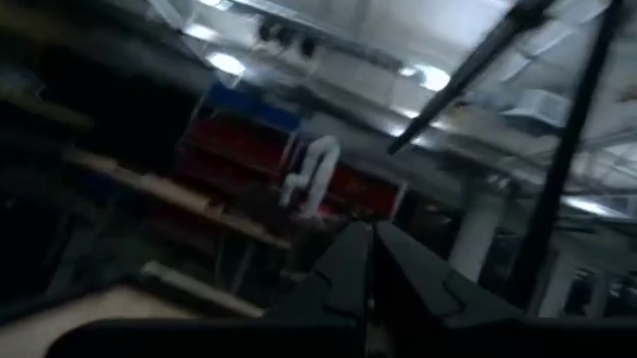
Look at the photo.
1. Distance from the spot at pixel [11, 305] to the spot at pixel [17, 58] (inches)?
~167.2 in
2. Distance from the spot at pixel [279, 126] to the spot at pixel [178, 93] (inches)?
~43.8 in
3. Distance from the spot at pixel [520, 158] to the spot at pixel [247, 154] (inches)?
~108.8 in
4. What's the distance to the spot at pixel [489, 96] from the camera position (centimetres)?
~287.3 cm
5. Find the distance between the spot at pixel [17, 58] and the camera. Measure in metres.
~3.758 m
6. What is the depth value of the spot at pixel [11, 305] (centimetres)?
~54.5 cm
